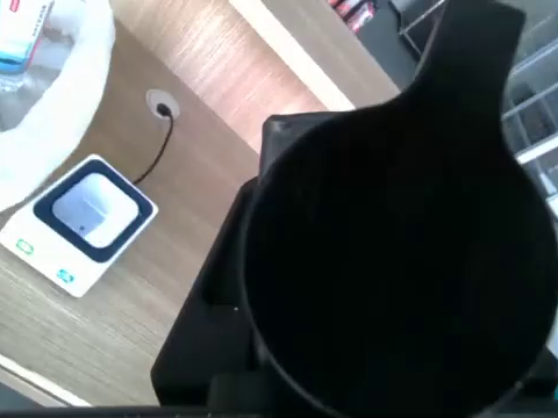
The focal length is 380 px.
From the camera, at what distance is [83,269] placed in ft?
1.216

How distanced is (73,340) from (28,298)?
6.1cm

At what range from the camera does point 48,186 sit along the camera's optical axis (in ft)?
1.277

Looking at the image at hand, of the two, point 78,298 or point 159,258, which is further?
point 159,258

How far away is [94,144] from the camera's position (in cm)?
51.4

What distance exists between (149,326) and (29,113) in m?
0.270

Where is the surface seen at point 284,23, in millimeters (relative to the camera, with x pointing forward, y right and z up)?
(398, 6, 196)

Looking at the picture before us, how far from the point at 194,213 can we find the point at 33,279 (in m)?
0.227

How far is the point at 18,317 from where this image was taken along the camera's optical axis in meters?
0.370

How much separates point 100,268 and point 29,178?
10.7 cm

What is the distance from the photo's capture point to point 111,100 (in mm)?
565

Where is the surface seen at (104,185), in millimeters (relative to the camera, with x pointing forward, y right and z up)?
(421, -191, 26)

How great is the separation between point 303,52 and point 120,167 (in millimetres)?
292

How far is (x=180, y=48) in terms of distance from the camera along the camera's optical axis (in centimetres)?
62.3

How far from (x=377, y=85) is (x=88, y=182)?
368mm

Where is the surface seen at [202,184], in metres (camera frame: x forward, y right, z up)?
(0.609, -0.120, 0.040)

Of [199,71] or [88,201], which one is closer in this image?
[88,201]

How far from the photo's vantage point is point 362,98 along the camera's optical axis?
0.451 meters

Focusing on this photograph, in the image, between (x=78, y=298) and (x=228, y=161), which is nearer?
(x=78, y=298)

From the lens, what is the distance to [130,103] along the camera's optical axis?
0.589 metres

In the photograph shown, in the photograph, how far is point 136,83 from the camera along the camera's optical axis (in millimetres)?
616

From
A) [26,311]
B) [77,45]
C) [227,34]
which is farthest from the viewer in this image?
[227,34]

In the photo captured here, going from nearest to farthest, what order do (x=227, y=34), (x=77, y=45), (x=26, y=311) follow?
(x=26, y=311) < (x=77, y=45) < (x=227, y=34)
